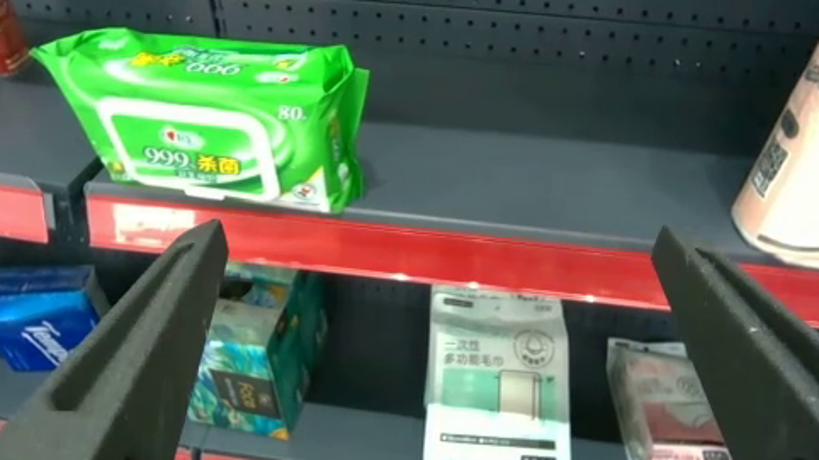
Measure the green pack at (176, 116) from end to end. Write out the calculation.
Actual size ≈ 17.1 cm
Opposite edges: (74, 108), (355, 130)
Size in the image = sqrt((355 - 74)^2 + (130 - 108)^2) = 282 px
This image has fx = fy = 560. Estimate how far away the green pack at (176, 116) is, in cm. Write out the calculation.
Depth = focal length * actual size / size in the image = 560 * 17.1 / 282 = 34.0 cm
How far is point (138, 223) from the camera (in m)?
0.38
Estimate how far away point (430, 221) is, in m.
0.38
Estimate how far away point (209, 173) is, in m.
0.35
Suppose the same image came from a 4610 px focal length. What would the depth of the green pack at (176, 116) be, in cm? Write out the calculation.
Depth = focal length * actual size / size in the image = 4610 * 17.1 / 282 = 279.5 cm
